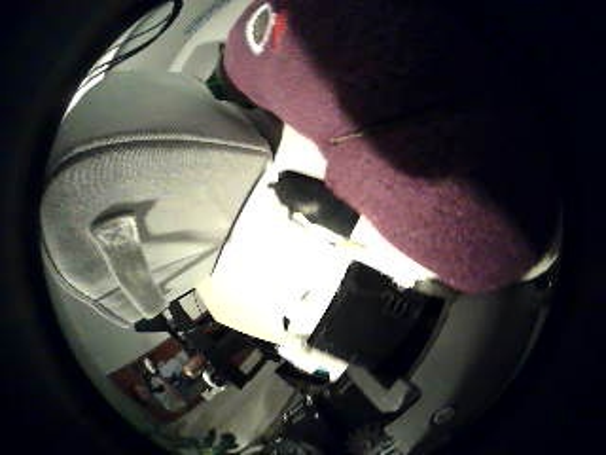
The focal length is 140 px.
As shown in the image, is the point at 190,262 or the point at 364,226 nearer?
the point at 364,226

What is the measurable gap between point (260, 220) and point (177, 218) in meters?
0.063

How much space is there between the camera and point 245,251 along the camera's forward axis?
13.8 centimetres

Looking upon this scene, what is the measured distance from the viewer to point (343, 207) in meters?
0.083

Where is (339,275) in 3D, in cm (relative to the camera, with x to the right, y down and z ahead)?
(2.8, 3.7, 9.6)

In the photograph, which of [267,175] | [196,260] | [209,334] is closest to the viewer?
[267,175]

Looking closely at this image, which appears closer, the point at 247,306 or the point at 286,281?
the point at 286,281

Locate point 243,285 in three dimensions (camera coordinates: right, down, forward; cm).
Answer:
(-7.0, 7.5, 15.9)

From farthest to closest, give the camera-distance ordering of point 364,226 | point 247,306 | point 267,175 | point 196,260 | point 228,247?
1. point 247,306
2. point 228,247
3. point 196,260
4. point 267,175
5. point 364,226

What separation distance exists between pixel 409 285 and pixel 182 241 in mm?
158

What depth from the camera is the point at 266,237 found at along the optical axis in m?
0.119

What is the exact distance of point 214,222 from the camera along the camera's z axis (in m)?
0.101

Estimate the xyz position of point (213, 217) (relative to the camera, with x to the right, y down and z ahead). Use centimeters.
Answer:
(-6.4, -0.5, 9.4)

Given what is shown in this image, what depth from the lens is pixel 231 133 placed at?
0.202 feet

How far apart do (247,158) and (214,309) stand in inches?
13.03

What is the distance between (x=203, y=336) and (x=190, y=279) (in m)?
0.763

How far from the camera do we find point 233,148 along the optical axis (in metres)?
0.062

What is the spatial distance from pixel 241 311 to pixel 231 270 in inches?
3.22

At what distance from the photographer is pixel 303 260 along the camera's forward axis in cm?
10.7

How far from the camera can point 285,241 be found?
0.110m

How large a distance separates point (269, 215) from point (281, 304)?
0.094m

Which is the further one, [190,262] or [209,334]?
[209,334]

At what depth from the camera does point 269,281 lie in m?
0.133
